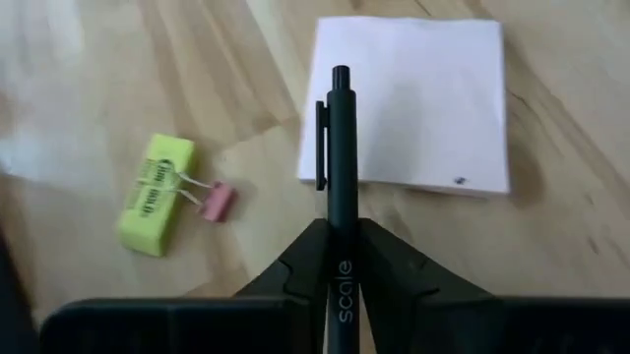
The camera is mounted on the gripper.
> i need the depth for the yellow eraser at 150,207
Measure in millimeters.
130
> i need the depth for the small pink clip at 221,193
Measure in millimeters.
131
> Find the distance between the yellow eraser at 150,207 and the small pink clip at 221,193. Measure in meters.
0.030
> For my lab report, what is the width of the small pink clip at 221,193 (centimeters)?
1.0
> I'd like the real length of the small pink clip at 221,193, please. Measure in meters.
0.016
